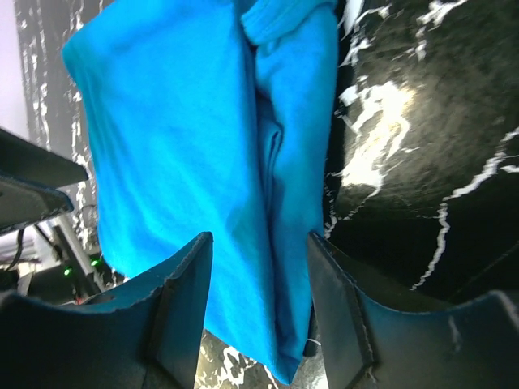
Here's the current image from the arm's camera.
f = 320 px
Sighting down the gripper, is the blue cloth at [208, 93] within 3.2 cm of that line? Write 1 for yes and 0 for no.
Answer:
0
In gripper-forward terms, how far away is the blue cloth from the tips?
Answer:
~5.1 cm
